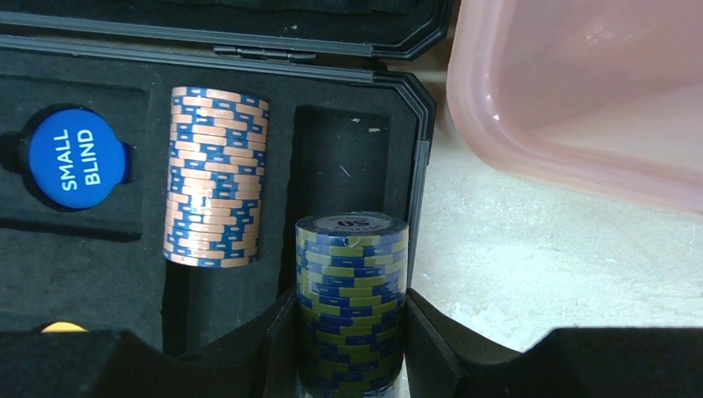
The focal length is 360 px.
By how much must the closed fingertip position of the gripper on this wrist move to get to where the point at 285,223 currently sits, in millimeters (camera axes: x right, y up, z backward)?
(-29, 27, -10)

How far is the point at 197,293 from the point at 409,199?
11.3 cm

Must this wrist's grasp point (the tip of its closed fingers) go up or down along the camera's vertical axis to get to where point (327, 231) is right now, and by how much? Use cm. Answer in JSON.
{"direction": "up", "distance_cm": 2.8}

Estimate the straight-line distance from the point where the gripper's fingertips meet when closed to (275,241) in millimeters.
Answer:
40

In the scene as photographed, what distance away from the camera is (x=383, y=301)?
0.351ft

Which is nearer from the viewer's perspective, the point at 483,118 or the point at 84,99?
the point at 483,118

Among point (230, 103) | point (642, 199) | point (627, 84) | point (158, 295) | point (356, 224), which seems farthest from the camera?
point (627, 84)

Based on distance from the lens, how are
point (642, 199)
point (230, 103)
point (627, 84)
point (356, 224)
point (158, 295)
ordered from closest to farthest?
point (642, 199)
point (356, 224)
point (230, 103)
point (158, 295)
point (627, 84)

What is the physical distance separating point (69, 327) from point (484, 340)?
0.658 ft

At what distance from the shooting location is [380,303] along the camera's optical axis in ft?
0.350

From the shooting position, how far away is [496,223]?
0.204 metres

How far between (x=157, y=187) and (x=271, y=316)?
92 millimetres

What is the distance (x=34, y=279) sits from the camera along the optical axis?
16.2 centimetres

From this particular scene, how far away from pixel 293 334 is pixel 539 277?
16.4 cm

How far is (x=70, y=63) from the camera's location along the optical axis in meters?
0.153

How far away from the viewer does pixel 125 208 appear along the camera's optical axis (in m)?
0.170

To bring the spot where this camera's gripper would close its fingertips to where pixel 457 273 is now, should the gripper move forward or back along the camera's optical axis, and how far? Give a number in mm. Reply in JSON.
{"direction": "forward", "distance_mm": 62}

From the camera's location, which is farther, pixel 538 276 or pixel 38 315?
pixel 538 276

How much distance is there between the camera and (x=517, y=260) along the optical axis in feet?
0.676

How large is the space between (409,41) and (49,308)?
0.648 feet

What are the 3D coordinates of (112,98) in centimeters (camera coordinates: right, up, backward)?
(-11.4, 4.9, -16.5)

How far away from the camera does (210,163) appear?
0.449 feet

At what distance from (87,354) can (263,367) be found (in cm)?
4.1

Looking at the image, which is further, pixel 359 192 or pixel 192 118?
pixel 359 192

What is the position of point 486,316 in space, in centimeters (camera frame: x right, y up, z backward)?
(7.5, -6.6, -21.0)

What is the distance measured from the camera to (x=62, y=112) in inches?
6.74

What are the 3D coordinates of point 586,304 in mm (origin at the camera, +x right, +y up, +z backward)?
(133, -59, -207)
